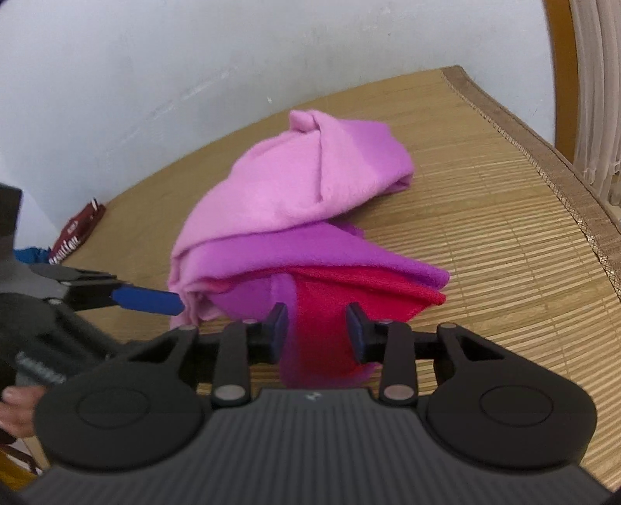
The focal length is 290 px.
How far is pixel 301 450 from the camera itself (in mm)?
45

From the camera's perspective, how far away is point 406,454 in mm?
43

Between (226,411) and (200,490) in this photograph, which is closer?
(200,490)

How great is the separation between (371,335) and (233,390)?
6.0 cm

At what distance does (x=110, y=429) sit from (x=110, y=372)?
22 millimetres

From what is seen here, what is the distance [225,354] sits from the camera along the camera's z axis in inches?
3.09

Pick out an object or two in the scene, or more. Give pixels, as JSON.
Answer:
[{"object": "clothes", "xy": [295, 218]}, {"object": "tabletop", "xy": [505, 241]}, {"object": "white wall", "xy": [194, 58]}]

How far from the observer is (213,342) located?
3.57 inches

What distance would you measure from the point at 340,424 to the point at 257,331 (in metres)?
0.059

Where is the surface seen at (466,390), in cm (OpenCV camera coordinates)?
(3.6, 2.9, 5.8)

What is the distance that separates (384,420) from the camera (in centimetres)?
5.2

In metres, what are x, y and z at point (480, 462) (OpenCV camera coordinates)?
(0.031, 0.036, 0.038)

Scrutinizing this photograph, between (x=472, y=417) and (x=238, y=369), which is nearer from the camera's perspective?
(x=472, y=417)

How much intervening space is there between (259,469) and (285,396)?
0.021 meters

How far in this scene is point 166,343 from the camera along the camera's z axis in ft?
0.280

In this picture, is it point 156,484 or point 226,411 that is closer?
point 156,484

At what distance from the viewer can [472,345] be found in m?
0.084

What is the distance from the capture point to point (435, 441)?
0.150 ft
